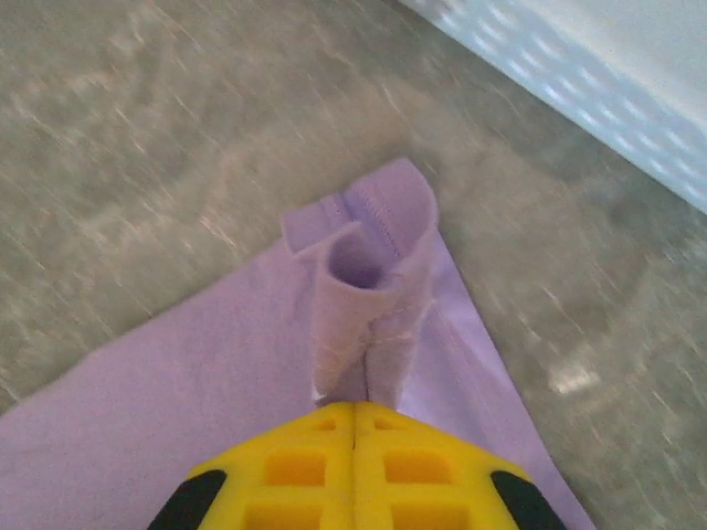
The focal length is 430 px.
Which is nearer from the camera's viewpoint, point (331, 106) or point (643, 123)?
point (643, 123)

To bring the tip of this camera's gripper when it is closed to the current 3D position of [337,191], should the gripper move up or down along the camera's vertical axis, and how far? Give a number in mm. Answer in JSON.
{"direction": "up", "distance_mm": 64}

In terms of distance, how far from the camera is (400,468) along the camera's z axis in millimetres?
71

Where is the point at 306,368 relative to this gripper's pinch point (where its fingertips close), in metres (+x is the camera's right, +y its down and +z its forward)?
(-0.024, 0.014, 0.104)

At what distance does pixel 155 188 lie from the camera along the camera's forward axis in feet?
0.62

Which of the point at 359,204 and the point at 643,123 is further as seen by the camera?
the point at 359,204

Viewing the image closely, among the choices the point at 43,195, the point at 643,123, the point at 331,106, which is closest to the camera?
the point at 643,123

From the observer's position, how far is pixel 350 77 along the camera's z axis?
0.17 meters

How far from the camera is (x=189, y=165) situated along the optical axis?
18.5 cm

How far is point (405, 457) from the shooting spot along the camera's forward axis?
70mm

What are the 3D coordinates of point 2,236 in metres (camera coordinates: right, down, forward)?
(-0.168, -0.012, 0.202)

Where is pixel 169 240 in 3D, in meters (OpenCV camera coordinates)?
(-0.085, -0.010, 0.193)

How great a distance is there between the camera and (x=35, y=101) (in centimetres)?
18.5

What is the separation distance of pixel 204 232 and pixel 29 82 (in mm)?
98

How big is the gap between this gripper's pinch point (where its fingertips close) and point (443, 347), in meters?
0.10

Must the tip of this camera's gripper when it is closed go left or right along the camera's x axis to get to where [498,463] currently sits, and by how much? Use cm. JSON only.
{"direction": "right", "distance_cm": 2.1}

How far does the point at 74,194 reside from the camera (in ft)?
0.63

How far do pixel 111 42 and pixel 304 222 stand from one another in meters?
0.11

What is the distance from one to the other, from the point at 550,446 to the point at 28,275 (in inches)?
10.17

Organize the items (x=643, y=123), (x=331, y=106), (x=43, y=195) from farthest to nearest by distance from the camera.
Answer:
(x=43, y=195) > (x=331, y=106) > (x=643, y=123)

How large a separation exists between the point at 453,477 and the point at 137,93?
0.617ft

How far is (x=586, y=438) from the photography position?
0.633ft

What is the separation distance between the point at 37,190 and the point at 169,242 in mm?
66

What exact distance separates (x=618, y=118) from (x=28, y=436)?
0.30 meters

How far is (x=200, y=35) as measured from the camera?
0.565ft

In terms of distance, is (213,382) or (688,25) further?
(213,382)

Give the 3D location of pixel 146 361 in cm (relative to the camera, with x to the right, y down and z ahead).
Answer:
(-10.3, 4.9, 20.8)
